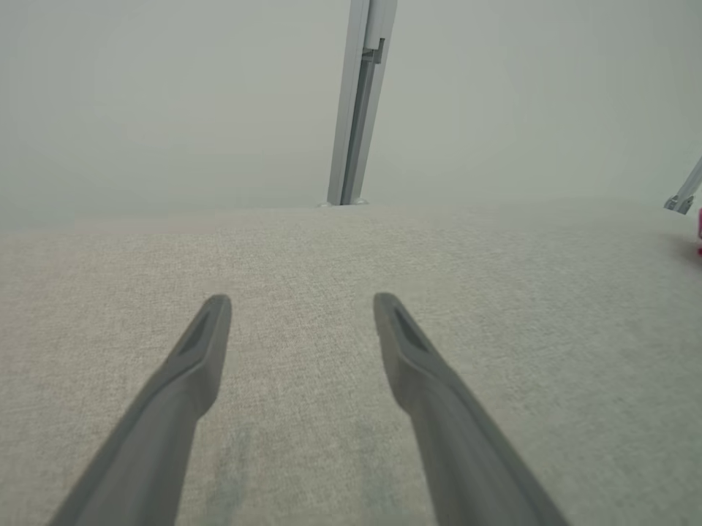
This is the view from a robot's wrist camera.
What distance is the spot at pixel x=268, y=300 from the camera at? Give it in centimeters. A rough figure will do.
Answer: 20 cm.
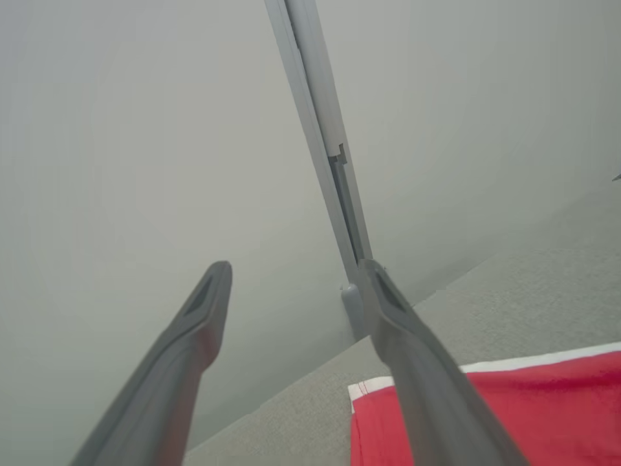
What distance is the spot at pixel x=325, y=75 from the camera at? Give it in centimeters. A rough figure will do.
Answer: 49 cm.
